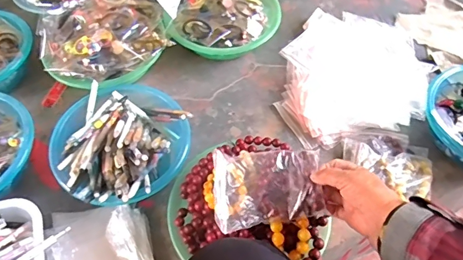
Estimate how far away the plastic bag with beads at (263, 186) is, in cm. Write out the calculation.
Edge pixels: (213, 191), (322, 191)
Real size ≈ 15.3 cm
Size in the image = 322 - 213 = 109 px
Focal length ≈ 420 px
Distance from the camera = focal length * real size / size in the image = 420 * 15.3 / 109 = 59.0 cm
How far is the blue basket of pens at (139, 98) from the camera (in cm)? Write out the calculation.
Edge pixels: (49, 142), (190, 142)
Real size ≈ 23.2 cm
Size in the image = 190 - 49 = 141 px
Distance from the camera = focal length * real size / size in the image = 420 * 23.2 / 141 = 69.1 cm
